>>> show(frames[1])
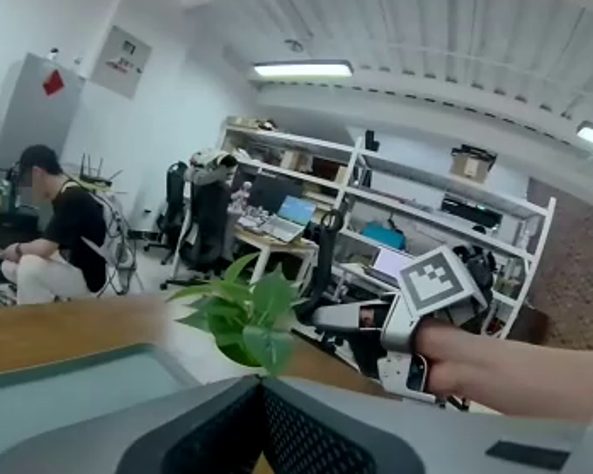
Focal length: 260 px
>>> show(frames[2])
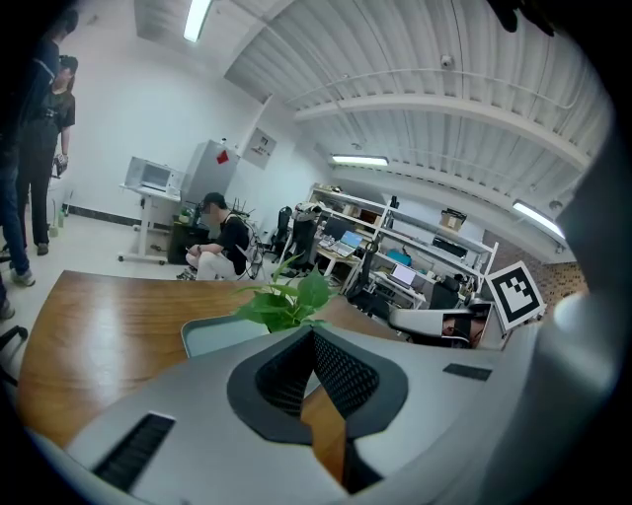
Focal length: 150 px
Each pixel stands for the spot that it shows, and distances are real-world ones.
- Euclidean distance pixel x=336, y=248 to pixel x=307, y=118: 2.48 meters
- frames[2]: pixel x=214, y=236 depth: 1.69 meters
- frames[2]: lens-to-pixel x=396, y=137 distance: 2.05 meters
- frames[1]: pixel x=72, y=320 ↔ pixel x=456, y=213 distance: 3.79 meters
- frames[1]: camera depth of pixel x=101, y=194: 1.16 meters
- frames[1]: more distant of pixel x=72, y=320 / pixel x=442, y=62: pixel x=442, y=62
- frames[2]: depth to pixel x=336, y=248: 2.35 meters
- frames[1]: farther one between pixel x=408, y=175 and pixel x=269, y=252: pixel x=408, y=175
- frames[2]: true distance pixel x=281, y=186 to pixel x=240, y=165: 1.02 meters
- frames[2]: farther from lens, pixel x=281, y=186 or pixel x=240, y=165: pixel x=281, y=186
